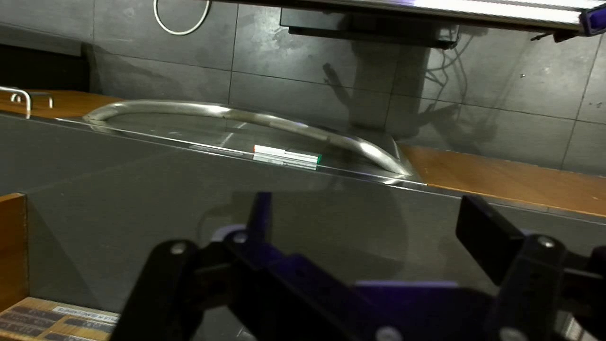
closest between the dishwasher handle @ (236, 113) and point (207, 210): point (207, 210)
distance from the dishwasher handle @ (236, 113) to point (56, 88): 1111 millimetres
depth of point (407, 69): 1260 millimetres
